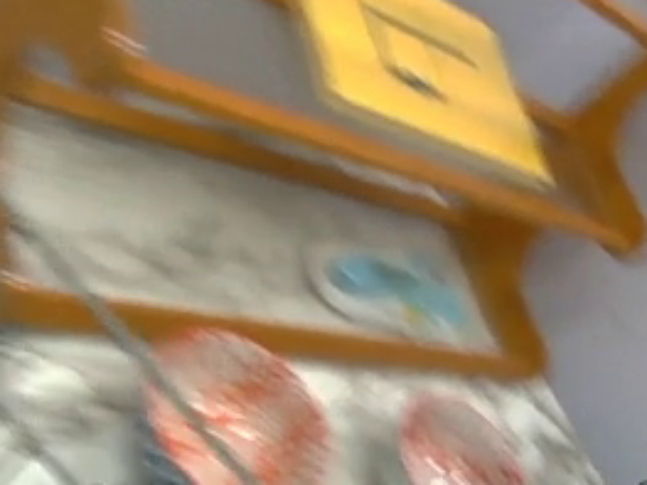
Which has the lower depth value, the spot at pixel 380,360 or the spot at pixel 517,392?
The spot at pixel 380,360.

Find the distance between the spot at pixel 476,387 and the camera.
80.2 cm.

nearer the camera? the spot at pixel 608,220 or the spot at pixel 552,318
The spot at pixel 608,220.

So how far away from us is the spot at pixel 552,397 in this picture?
87.7 cm.

